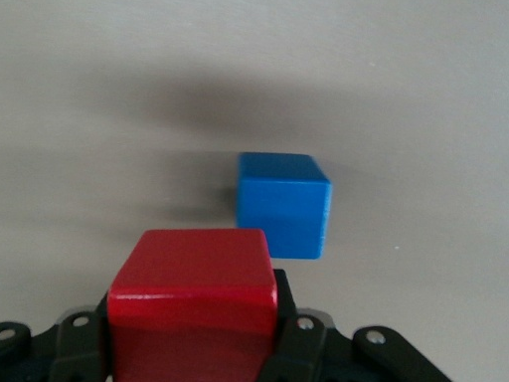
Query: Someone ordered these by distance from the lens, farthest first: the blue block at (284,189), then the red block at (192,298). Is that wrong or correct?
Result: correct
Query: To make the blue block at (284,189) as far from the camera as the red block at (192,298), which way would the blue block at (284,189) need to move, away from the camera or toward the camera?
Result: toward the camera
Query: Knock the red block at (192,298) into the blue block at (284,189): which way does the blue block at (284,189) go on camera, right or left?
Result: right
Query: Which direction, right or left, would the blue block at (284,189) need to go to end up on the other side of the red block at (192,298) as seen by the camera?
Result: left
